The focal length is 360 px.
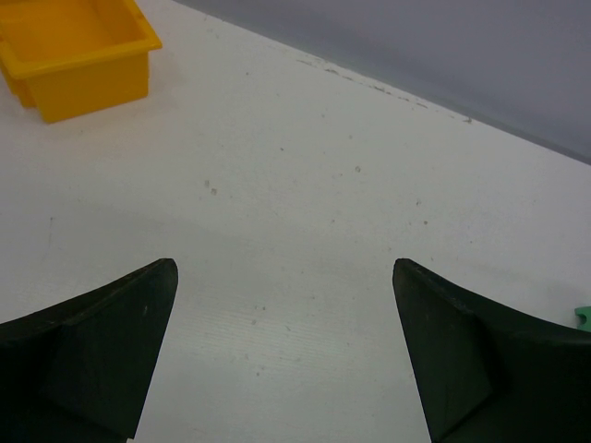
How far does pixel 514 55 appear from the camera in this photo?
0.51m

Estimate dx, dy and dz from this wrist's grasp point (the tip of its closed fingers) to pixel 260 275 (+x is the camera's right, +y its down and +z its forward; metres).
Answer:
(-0.032, 0.026, 0.210)

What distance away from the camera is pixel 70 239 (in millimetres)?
311

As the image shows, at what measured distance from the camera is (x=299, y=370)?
0.34 metres

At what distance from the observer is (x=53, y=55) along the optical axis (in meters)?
0.37

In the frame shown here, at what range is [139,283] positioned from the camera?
11.5 cm

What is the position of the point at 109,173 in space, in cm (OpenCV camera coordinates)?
(-18.5, -5.0, 34.5)

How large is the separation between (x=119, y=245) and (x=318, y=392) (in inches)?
8.94

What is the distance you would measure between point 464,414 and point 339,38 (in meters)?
0.53

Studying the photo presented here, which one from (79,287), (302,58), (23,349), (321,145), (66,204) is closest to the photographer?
(23,349)

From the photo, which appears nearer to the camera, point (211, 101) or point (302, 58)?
point (211, 101)

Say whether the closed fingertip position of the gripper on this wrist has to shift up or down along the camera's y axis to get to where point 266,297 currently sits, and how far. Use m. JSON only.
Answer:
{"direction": "down", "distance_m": 0.047}

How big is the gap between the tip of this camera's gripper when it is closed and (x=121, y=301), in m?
0.06

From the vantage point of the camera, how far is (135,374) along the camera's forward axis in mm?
112

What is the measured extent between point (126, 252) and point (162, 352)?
0.09 meters

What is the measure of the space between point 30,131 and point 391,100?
1.435 ft

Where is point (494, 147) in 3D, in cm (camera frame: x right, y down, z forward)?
(30.4, -12.2, 56.3)

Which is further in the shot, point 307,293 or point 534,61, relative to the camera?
point 534,61

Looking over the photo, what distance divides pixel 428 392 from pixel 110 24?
0.45 m

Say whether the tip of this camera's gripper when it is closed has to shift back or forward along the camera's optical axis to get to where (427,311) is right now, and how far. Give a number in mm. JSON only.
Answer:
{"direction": "back", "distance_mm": 34}

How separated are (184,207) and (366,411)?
0.27 meters

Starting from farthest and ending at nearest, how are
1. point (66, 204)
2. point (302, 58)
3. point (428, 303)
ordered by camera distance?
point (302, 58) → point (66, 204) → point (428, 303)

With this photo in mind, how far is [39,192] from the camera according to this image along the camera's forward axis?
1.040 feet

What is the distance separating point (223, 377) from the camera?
0.31 metres

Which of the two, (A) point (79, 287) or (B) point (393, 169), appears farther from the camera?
(B) point (393, 169)

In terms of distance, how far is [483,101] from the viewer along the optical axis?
0.59 m

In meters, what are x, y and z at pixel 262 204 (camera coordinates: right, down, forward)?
(-0.042, -0.021, 0.388)
